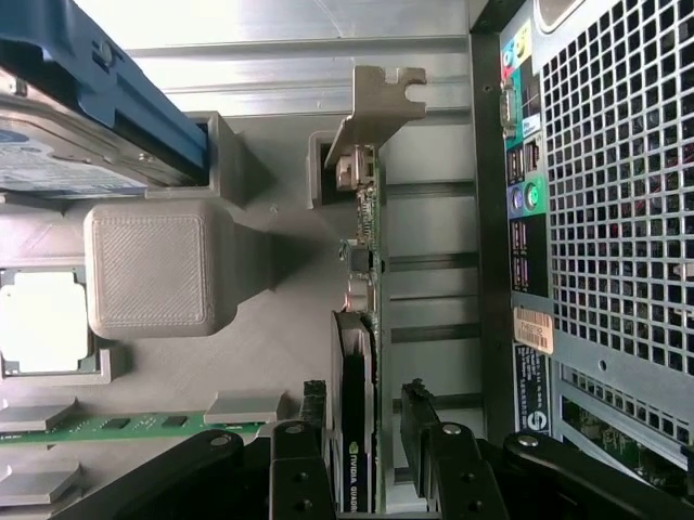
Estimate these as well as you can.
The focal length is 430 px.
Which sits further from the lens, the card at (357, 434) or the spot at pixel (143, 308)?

card at (357, 434)

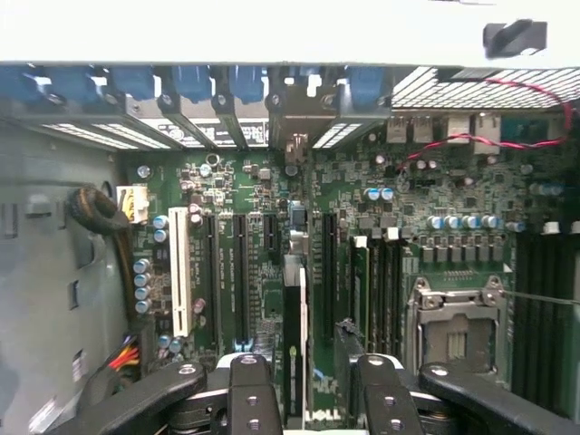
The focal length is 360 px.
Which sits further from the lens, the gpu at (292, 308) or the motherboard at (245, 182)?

motherboard

